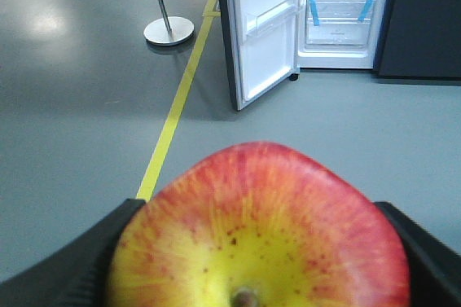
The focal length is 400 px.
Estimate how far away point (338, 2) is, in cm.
173.6
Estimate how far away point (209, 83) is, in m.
1.92
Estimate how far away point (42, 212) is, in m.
1.43
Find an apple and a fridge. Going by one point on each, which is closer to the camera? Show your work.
Apple: pixel (259, 245), depth ~ 8.8 cm
Fridge: pixel (361, 7), depth ~ 173.8 cm
Comparison: 8.8 < 173.8
Closer to the camera: apple
